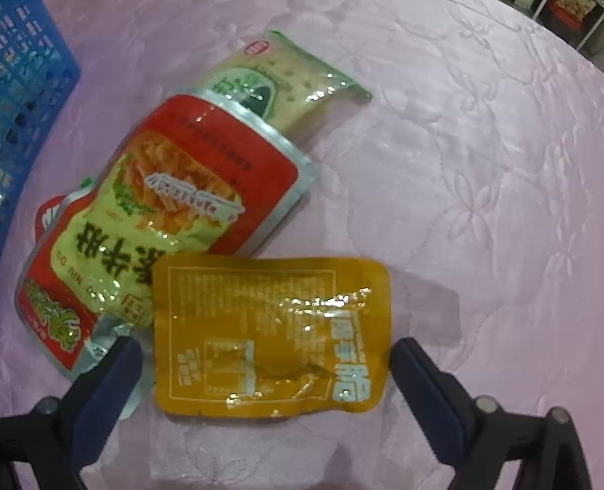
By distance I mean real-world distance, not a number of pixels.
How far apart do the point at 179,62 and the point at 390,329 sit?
0.159m

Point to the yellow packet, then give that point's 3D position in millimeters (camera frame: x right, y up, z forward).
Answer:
(269, 333), at (-10, -28, 95)

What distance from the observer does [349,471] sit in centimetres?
9.3

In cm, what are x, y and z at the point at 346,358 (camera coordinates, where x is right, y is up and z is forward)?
(1.5, -3.7, 9.7)

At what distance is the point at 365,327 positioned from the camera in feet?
0.329

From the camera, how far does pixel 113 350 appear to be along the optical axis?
0.273 feet

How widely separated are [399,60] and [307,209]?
0.098m

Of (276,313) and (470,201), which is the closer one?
(276,313)

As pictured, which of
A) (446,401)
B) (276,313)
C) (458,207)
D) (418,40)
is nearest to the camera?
(446,401)

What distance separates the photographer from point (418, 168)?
120mm

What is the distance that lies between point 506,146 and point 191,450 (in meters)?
0.197

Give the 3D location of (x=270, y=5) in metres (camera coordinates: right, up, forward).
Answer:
(-0.014, 0.143, 0.143)

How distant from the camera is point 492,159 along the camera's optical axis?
12.3cm

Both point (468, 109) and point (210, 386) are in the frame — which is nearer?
point (210, 386)

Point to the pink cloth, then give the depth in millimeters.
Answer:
[490, 161], 123 millimeters

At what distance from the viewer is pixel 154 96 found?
0.414 ft

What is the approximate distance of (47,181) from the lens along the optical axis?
0.115 metres

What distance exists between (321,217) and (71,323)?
0.105 metres

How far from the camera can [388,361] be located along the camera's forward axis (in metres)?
0.101
